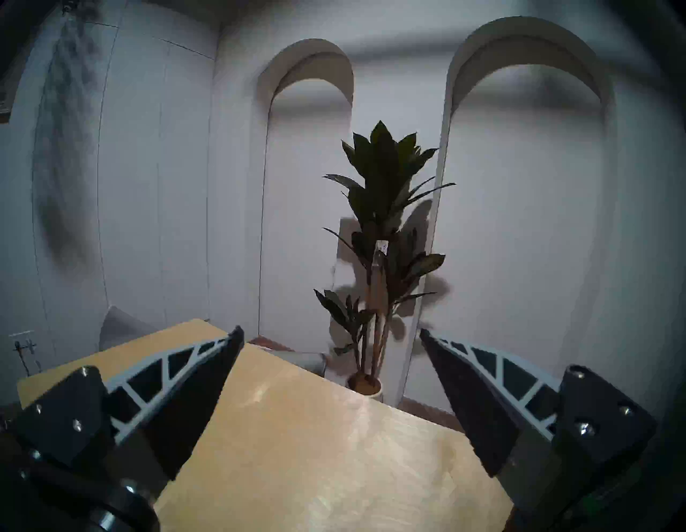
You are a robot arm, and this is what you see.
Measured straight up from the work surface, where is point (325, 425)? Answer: 0.0 cm.
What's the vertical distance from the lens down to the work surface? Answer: 44.3 cm.
